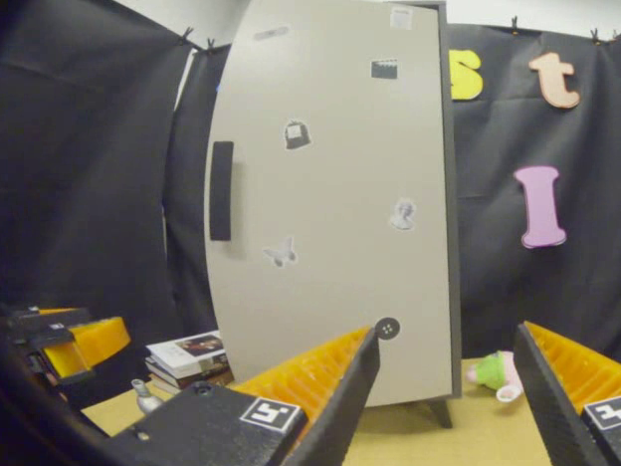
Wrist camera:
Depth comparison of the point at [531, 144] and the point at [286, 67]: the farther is the point at [531, 144].
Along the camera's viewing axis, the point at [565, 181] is 80 cm out.
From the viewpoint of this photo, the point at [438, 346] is 48 cm away.
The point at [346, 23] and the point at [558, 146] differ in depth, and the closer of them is the point at [346, 23].
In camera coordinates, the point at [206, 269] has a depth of 119 cm.
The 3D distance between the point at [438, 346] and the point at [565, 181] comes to 81 cm.
